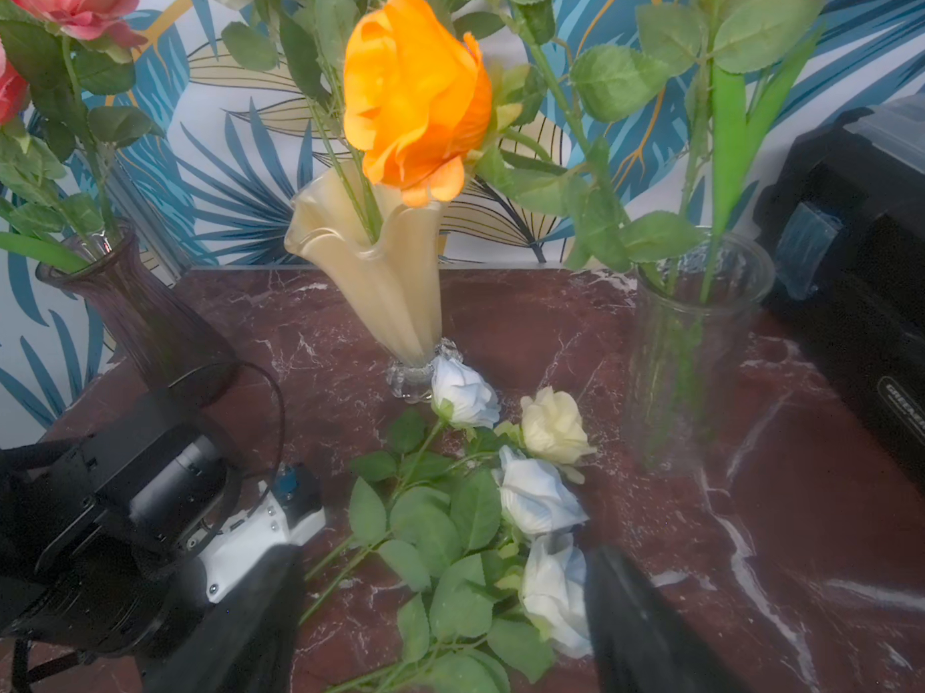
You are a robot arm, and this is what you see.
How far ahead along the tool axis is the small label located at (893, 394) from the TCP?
22.3 cm from the fingertips.
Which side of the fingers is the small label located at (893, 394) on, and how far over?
Roughly 34.9 cm to the right for the small label located at (893, 394).
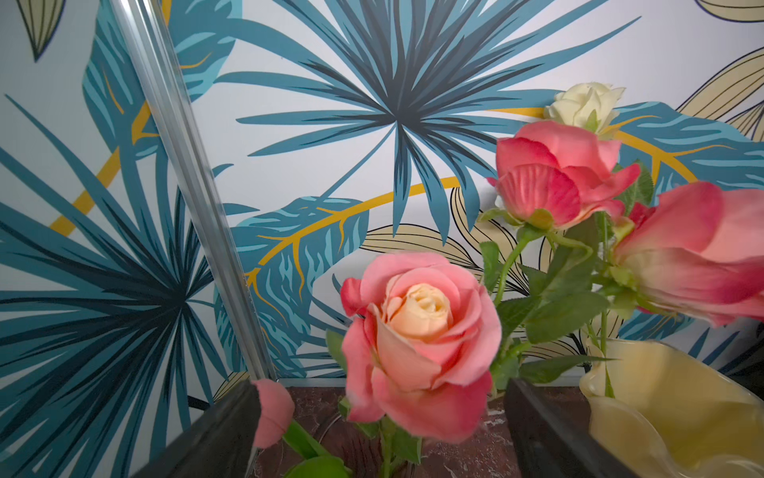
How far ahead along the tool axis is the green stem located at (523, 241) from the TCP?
8.7 cm from the fingertips.
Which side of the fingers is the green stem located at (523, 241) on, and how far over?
Roughly 9.0 cm to the right for the green stem located at (523, 241).
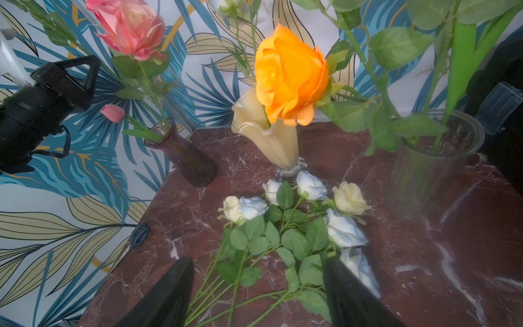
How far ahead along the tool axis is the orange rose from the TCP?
7.9 cm from the fingertips.
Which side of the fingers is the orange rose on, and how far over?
Roughly 2.3 cm to the right for the orange rose.
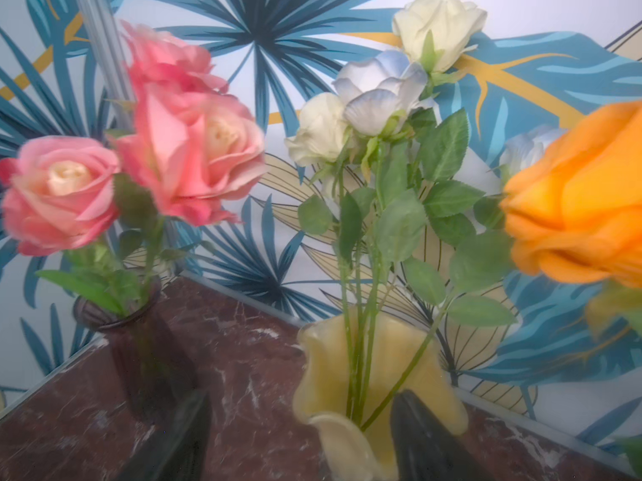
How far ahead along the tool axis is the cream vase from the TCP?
6.4 cm from the fingertips.
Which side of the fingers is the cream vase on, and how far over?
Roughly 4.6 cm to the right for the cream vase.
